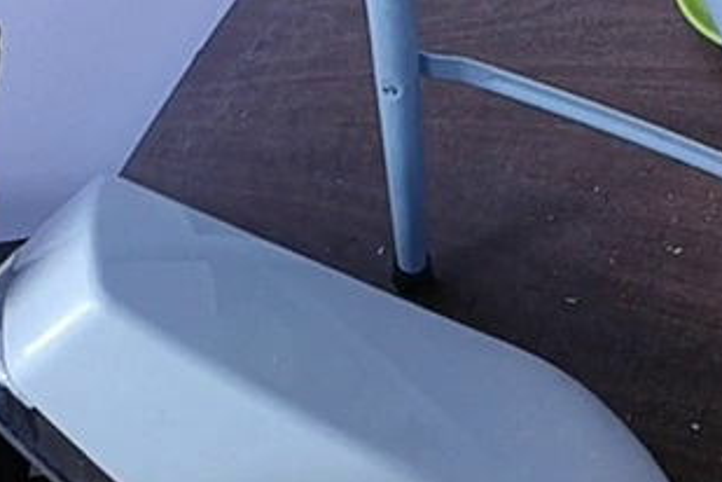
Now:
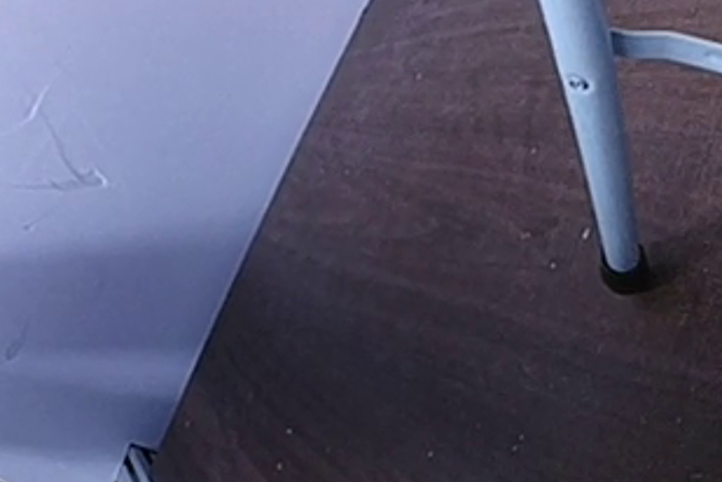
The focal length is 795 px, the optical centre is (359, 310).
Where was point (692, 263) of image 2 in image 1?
[471, 272]
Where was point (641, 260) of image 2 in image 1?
[427, 266]
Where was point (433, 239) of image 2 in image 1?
hidden
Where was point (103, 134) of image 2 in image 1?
out of view
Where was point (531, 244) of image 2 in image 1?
[331, 258]
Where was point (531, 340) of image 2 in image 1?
hidden
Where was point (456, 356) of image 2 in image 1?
hidden
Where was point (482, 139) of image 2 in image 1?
[295, 170]
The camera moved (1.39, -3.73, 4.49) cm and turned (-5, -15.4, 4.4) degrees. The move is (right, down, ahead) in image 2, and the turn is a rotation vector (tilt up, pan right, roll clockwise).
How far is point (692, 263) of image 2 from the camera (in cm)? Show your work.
In image 1: (471, 272)
Lens distortion: too large to triangulate
Estimated depth ≈ 28.9 cm
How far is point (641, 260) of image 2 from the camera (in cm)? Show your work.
In image 1: (427, 266)
Lens distortion: too large to triangulate
Estimated depth ≈ 28.3 cm
